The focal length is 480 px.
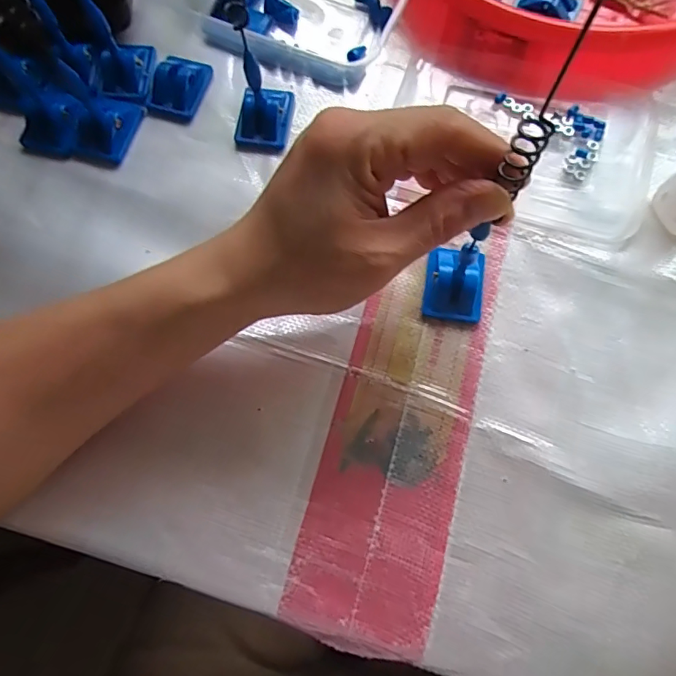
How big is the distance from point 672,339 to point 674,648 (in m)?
0.158

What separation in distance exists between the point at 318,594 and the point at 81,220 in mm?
259

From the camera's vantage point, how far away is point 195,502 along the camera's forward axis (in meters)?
0.256

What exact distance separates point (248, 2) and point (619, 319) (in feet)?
1.102

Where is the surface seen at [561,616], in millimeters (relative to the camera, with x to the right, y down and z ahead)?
(110, 137, 235)

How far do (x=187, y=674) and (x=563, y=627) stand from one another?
27.2 centimetres

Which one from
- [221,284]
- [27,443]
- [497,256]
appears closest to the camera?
[221,284]

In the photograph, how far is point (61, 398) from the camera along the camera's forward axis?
0.215m

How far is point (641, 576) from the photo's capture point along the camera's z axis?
0.785 ft

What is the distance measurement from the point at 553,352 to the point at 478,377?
48mm

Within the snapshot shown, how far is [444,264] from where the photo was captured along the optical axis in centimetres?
27.4

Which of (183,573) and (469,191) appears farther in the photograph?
(183,573)

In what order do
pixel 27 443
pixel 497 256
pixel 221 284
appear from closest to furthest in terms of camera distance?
pixel 221 284, pixel 27 443, pixel 497 256

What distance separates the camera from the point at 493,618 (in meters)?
0.236

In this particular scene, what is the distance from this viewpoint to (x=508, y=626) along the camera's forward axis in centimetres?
23.5

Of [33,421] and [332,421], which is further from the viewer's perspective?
[332,421]

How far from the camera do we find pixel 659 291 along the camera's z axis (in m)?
0.280

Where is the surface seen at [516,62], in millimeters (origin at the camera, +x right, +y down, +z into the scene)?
(128, -197, 329)

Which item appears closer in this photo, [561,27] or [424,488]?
[424,488]

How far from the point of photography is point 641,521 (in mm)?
245

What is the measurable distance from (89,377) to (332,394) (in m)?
0.122

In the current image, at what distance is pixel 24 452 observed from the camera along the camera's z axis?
0.227m

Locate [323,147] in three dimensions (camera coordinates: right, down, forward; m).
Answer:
(-0.005, -0.070, 0.173)
